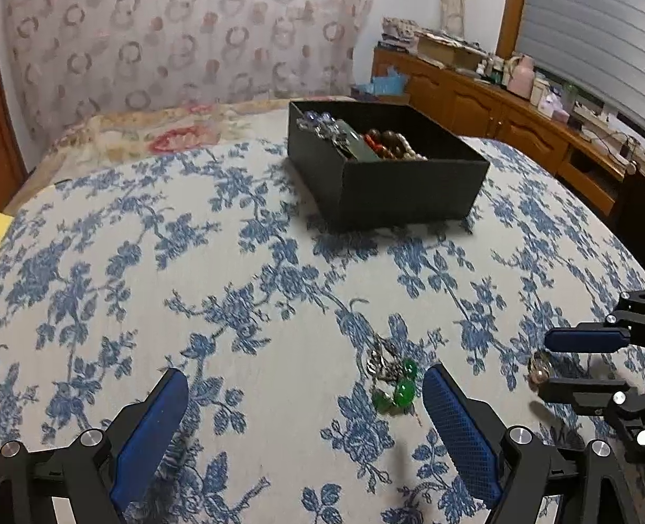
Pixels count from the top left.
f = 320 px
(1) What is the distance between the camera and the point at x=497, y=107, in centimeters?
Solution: 124.9 cm
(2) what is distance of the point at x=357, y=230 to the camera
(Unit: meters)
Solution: 0.226 m
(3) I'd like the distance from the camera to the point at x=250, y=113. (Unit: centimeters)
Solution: 116.9 cm
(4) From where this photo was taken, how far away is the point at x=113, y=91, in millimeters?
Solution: 1425 mm
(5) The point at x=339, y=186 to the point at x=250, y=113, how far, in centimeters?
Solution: 115.4 cm
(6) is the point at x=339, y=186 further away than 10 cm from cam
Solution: yes
